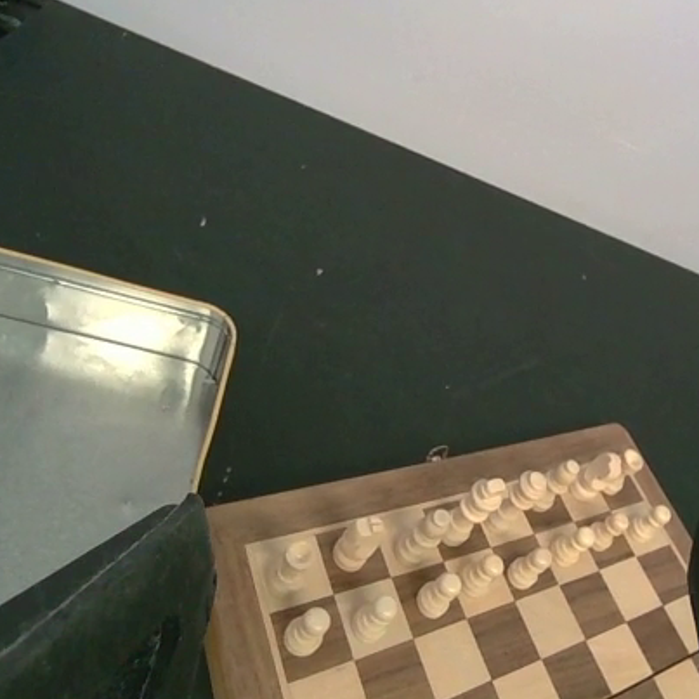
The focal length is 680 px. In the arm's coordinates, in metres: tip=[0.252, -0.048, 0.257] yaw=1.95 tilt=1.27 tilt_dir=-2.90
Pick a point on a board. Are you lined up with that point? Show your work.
Board: at (595, 644)
Going straight down, the gripper lands: below the picture
Error right in the picture ~ 0.184 m
Error up in the picture ~ 0.085 m
Picture right, in the arm's axes = (cos(yaw), sin(yaw)) = (cos(1.95), sin(1.95)) = (-0.370, 0.929)
Picture up, in the arm's axes = (-sin(yaw), cos(yaw)) = (-0.929, -0.370)
Move = error right * picture right + error up * picture up = 0.184 * (-0.370, 0.929) + 0.085 * (-0.929, -0.370) = (-0.147, 0.139) m
New position = tip + move = (0.252, -0.048) + (-0.147, 0.139) = (0.105, 0.091) m
Distance to move = sqrt((-0.147)**2 + 0.139**2) = 0.202 m
Lined up (within 0.02 m)? 0.202 >= 0.02, so no
